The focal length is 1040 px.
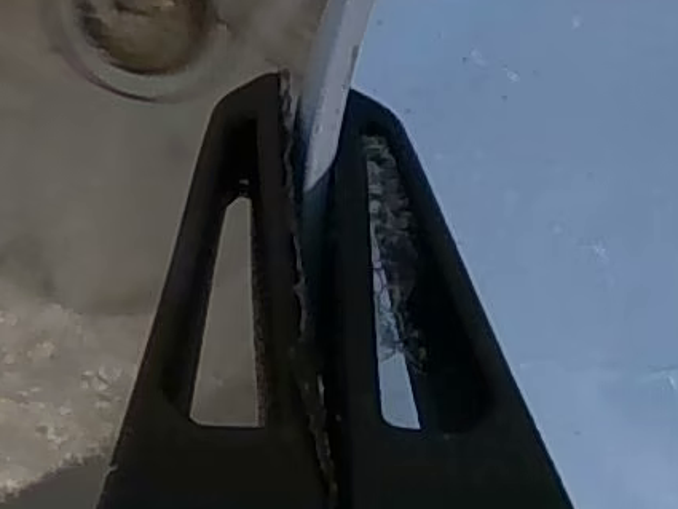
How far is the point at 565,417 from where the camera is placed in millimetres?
186

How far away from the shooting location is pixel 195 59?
57.6 centimetres

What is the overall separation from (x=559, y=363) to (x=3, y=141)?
1.318 feet

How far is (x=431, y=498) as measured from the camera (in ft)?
0.274

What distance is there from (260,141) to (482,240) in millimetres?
62

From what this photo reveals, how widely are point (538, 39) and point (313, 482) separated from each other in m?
0.104

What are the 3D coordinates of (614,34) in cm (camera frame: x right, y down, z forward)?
(4.5, -3.7, 17.9)

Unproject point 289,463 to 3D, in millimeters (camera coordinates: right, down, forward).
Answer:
(-4, 17, 86)

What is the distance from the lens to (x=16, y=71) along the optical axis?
526 millimetres

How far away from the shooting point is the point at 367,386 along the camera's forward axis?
9.2 centimetres

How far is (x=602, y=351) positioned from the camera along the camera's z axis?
18.9 centimetres

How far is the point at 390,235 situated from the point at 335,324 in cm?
1.6

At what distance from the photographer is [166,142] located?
0.561 meters

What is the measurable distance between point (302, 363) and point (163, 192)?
1.550 feet

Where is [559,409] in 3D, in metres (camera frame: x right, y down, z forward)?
(0.036, 0.026, 0.185)

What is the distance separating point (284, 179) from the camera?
11.2cm

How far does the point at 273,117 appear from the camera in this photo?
118 millimetres
